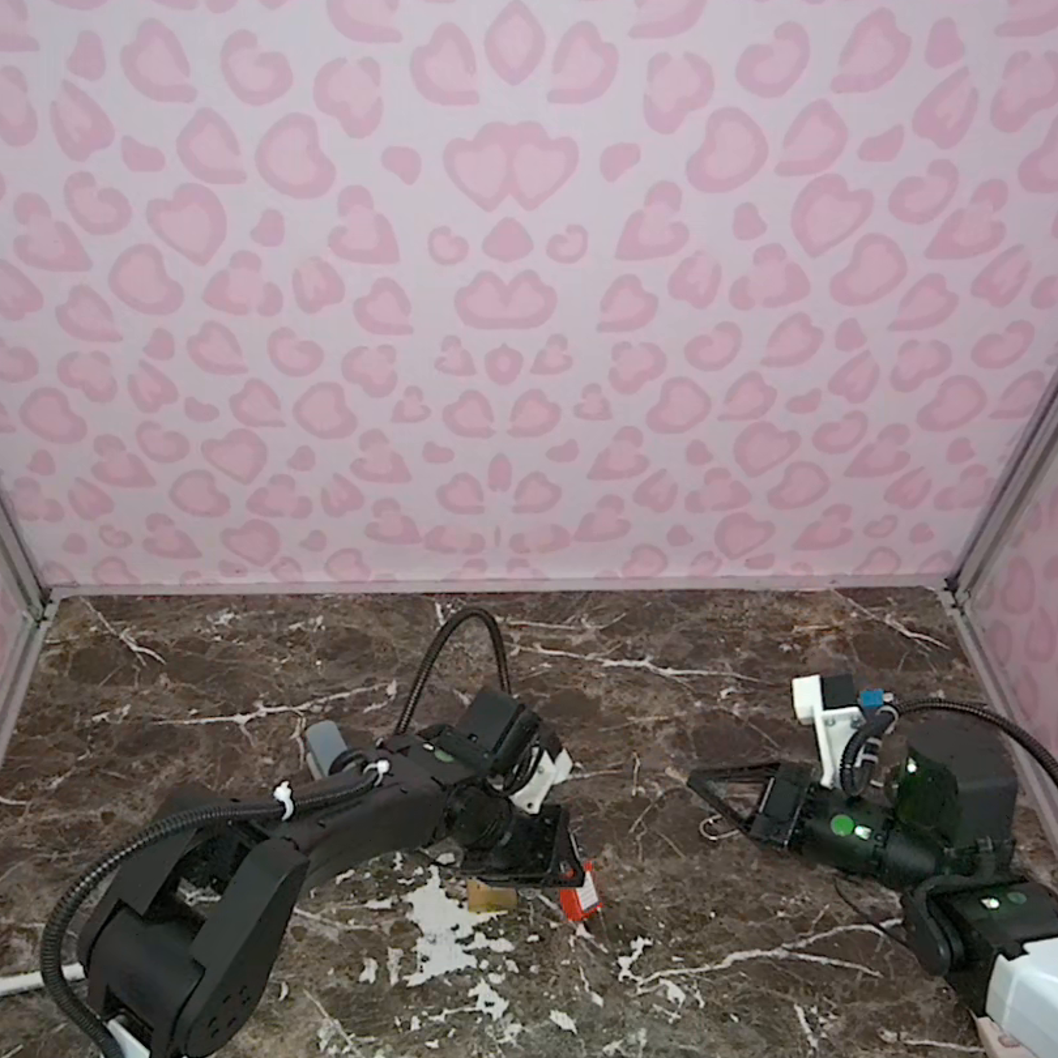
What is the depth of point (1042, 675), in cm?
113.1
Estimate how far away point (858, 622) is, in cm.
119.7
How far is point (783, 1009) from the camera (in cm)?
89.0
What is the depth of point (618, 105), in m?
0.848
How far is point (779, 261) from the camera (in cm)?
95.5
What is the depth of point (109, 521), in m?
1.190
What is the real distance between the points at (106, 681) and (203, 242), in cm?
50.3
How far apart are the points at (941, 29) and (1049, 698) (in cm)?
69.8
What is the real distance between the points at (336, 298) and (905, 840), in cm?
71.8
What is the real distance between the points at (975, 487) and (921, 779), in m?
0.676
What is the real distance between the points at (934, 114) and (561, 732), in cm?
67.1
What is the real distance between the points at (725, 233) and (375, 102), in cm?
34.8
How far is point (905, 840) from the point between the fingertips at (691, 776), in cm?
16.9
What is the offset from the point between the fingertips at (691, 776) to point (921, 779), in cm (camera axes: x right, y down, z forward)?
11.1, -1.5, -15.3
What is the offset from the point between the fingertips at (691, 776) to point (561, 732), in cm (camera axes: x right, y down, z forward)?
-7.1, -1.7, 30.1
